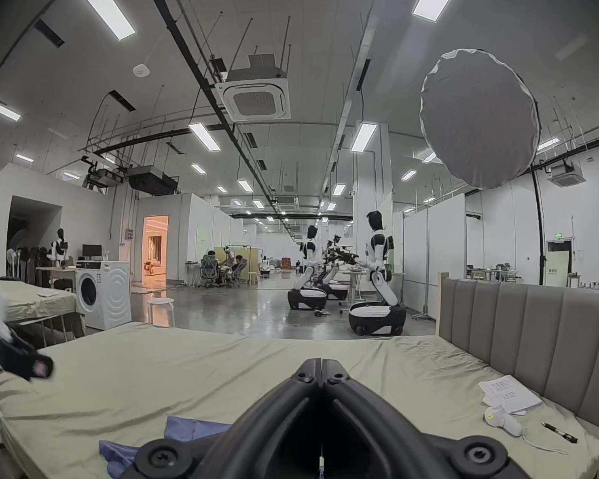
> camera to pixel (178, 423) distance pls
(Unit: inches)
Its depth is about 15.6 inches.
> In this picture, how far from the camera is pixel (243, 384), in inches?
About 25.4 inches from the camera.
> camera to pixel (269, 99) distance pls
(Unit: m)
Close to 3.127 metres.
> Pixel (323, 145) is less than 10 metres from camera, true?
yep
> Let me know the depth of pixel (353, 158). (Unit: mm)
It's about 7124 millimetres away.
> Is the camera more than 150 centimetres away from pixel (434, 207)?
yep
